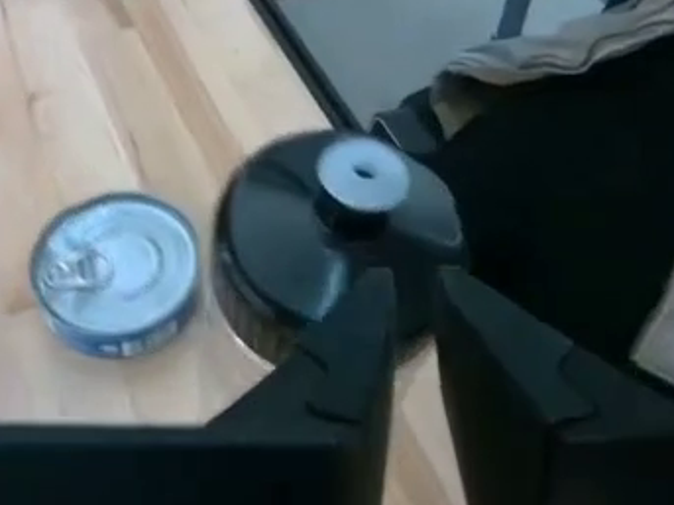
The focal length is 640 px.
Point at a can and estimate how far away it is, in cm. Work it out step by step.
Location: (114, 258)
Endpoints: (30, 275), (197, 275)
Apparent span = 197 - 30 = 167 px
Actual span ≈ 8.3 cm
Distance = focal length * actual span / apparent span = 640 * 8.3 / 167 = 31.8 cm
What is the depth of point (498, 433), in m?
0.074
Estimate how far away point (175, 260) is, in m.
0.337
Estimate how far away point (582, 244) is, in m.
0.601
